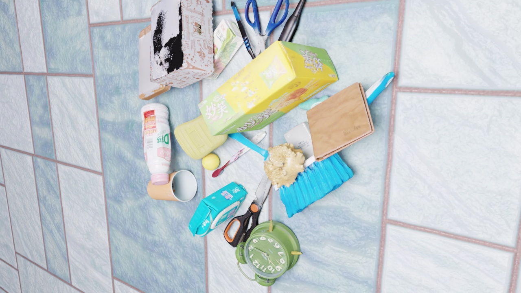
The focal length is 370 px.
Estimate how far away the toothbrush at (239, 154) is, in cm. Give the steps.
Edge pixels: (212, 176), (266, 131)
True size across the view: about 15.7 cm
Size in the image = sqrt((266 - 212)^2 + (176 - 131)^2) = 70 px
Depth = focal length * true size / size in the image = 370 * 15.7 / 70 = 83.0 cm
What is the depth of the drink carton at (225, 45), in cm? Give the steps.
Edge pixels: (224, 19), (216, 78)
True size across the view: about 12.8 cm
Size in the image = sqrt((224 - 216)^2 + (78 - 19)^2) = 60 px
Depth = focal length * true size / size in the image = 370 * 12.8 / 60 = 78.9 cm
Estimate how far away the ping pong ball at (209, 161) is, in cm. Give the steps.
Edge pixels: (201, 161), (220, 161)
True size across the view: about 4.4 cm
Size in the image = 220 - 201 = 19 px
Depth = focal length * true size / size in the image = 370 * 4.4 / 19 = 85.7 cm
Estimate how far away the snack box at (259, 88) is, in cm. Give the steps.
Edge pixels: (206, 126), (326, 50)
True size across the view: about 25.7 cm
Size in the image = sqrt((326 - 206)^2 + (126 - 50)^2) = 142 px
Depth = focal length * true size / size in the image = 370 * 25.7 / 142 = 67.0 cm
